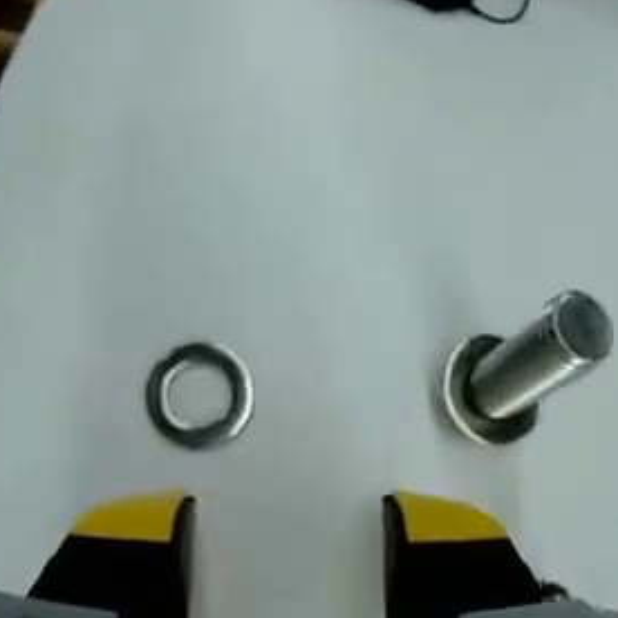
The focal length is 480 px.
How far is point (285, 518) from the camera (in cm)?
13.6
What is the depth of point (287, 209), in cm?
18.8
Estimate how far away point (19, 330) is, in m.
0.167
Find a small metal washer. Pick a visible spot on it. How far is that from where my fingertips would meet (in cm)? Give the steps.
Where the fingertips would meet: pixel (286, 506), depth ~ 12.5 cm
Small metal washer: pixel (227, 426), depth ~ 14.8 cm
Forward = object depth - fingertip depth = 14.8 - 12.5 = 2.3 cm
Right of the fingertips ~ -1.9 cm
Down from the fingertips ~ -1.8 cm
Straight-line distance = sqrt(forward**2 + right**2 + down**2) = sqrt(2.3**2 + (-1.9)**2 + (-1.8)**2) = 3.5 cm
